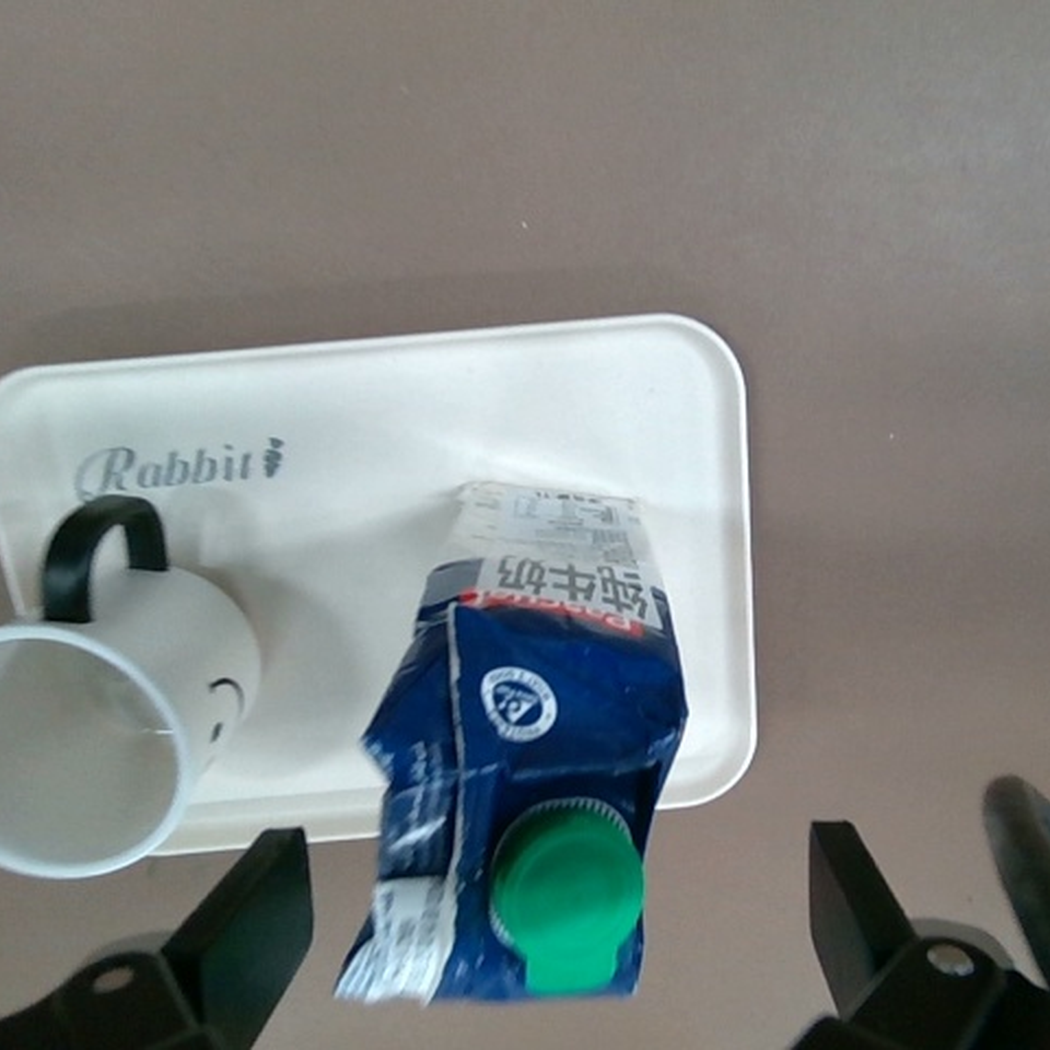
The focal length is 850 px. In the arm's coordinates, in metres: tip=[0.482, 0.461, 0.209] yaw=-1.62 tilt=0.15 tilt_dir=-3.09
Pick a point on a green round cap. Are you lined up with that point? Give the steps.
Green round cap: pixel (569, 869)
Going straight down, the gripper lands at: (561, 801)
Offset right in the picture ≈ 0.001 m
Offset up in the picture ≈ -0.009 m
Picture right, in the arm's axes = (cos(yaw), sin(yaw)) = (cos(-1.62), sin(-1.62)) = (-0.049, -0.999)
Picture up, in the arm's axes = (-sin(yaw), cos(yaw)) = (0.999, -0.049)
Move = offset right × picture right + offset up × picture up = 0.001 × (-0.049, -0.999) + (-0.009) × (0.999, -0.049) = (-0.009, -0.001) m
Goal = tip + move = (0.482, 0.461) + (-0.009, -0.001) = (0.473, 0.460) m
Distance to move = √((-0.009)² + (-0.001)²) = 0.009 m
Lined up (within 0.02 m)? 0.009 < 0.02, so yes
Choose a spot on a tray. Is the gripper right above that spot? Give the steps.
Tray: pixel (300, 471)
Going straight down, the gripper lands at: (561, 801)
Offset right in the picture ≈ -0.113 m
Offset up in the picture ≈ 0.034 m
Picture right, in the arm's axes = (cos(yaw), sin(yaw)) = (cos(-1.62), sin(-1.62)) = (-0.049, -0.999)
Picture up, in the arm's axes = (-sin(yaw), cos(yaw)) = (0.999, -0.049)
Move = offset right × picture right + offset up × picture up = -0.113 × (-0.049, -0.999) + 0.034 × (0.999, -0.049) = (0.040, 0.111) m
Goal = tip + move = (0.482, 0.461) + (0.040, 0.111) = (0.522, 0.572) m
Distance to move = √(0.040² + 0.111²) = 0.118 m
Lined up (within 0.02 m)? 0.118 ≥ 0.02, so no
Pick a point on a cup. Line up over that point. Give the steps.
Cup: pixel (68, 731)
Going straight down, the gripper lands at: (561, 801)
Offset right in the picture ≈ -0.205 m
Offset up in the picture ≈ -0.063 m (measured parallel to the ground, though from here the point appears above the landing spot)
Picture right, in the arm's axes = (cos(yaw), sin(yaw)) = (cos(-1.62), sin(-1.62)) = (-0.049, -0.999)
Picture up, in the arm's axes = (-sin(yaw), cos(yaw)) = (0.999, -0.049)
Move = offset right × picture right + offset up × picture up = -0.205 × (-0.049, -0.999) + (-0.063) × (0.999, -0.049) = (-0.053, 0.208) m
Goal = tip + move = (0.482, 0.461) + (-0.053, 0.208) = (0.429, 0.669) m
Distance to move = √((-0.053)² + 0.208²) = 0.215 m
Lined up to begin with (within 0.02 m)? 0.215 ≥ 0.02, so no
